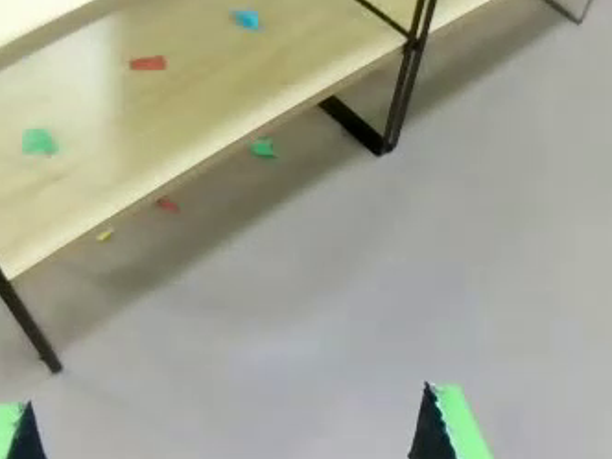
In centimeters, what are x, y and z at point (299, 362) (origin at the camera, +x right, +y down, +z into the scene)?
(-0.5, 11.7, 58.1)

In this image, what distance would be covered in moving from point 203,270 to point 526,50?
0.522m

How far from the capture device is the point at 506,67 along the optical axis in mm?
811

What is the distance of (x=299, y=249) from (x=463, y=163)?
216 mm

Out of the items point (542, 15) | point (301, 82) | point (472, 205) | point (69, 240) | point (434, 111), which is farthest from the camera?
point (542, 15)

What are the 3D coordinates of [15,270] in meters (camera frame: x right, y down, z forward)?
(-0.198, 0.028, 0.427)

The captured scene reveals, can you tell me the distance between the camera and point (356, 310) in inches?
24.14

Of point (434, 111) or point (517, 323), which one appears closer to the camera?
point (517, 323)

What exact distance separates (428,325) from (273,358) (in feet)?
0.484

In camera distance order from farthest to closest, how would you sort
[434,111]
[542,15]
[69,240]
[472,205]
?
1. [542,15]
2. [434,111]
3. [472,205]
4. [69,240]

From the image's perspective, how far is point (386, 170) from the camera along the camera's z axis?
0.704m

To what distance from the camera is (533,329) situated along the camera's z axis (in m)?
0.619

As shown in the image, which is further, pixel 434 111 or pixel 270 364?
pixel 434 111

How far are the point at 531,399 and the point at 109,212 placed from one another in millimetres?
404

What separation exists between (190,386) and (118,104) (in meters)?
0.246

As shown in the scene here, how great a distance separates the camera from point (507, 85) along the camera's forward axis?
794 millimetres

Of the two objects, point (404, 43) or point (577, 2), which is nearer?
point (404, 43)

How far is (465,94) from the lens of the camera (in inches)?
30.55

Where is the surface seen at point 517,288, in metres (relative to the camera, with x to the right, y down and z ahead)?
(0.210, 0.057, 0.641)

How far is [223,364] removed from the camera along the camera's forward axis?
0.573m

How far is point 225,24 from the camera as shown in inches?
22.66

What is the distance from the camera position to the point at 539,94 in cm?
79.1

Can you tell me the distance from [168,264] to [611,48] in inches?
26.61
